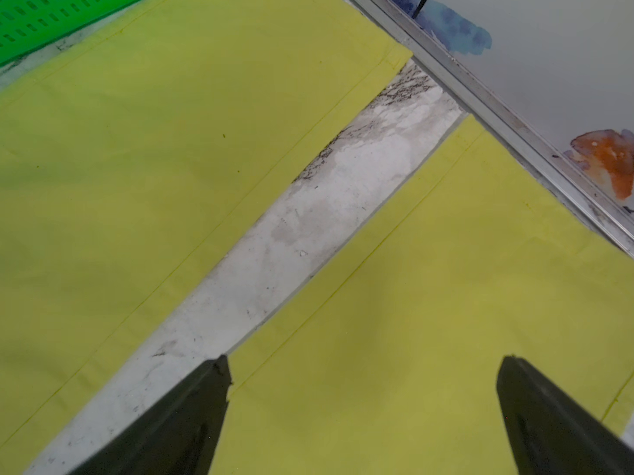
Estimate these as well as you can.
(1) My fingers vs the yellow-green cloth at (x=473, y=276): how far apart, left to right? Measure in m.
Solution: 0.076 right
(2) The bright green plastic basket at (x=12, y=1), relative to the gripper: left side or right side?
Solution: left
(3) How much up-down offset separates the bright green plastic basket from the TCP's approach line in the tool frame? Measure in m.
Solution: 0.117 up
